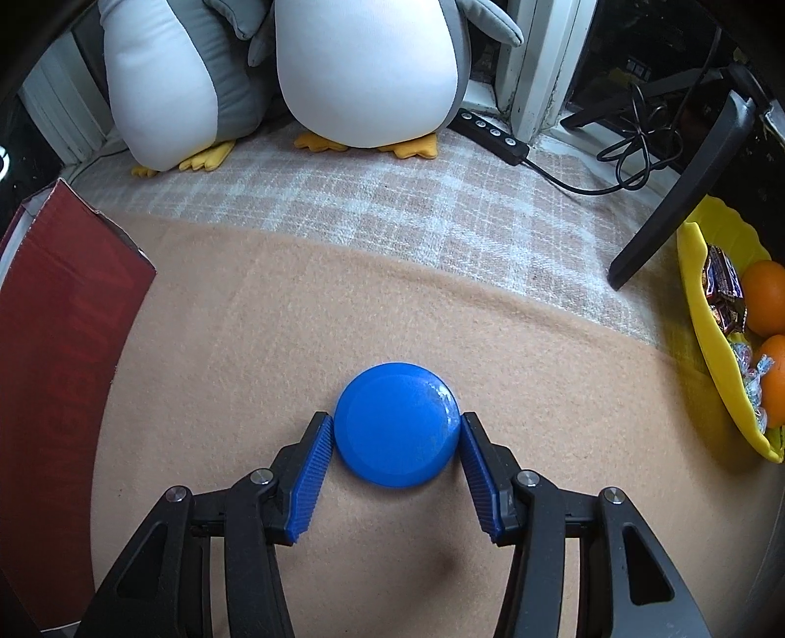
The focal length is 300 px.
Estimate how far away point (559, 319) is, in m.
0.139
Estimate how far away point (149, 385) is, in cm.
13.1
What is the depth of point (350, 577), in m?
0.103
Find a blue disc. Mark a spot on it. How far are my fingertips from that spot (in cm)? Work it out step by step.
Where the fingertips would meet: pixel (396, 424), depth ≈ 12.9 cm
Blue disc: pixel (396, 417), depth ≈ 11.0 cm
Ahead = object depth - fingertip depth = 11.0 - 12.9 = -1.9 cm
Right of the fingertips ≈ 0.0 cm
Down from the fingertips ≈ -0.8 cm
Straight-line distance = √(ahead² + right² + down²) = √((-1.9)² + 0.0² + (-0.8)²) = 2.1 cm
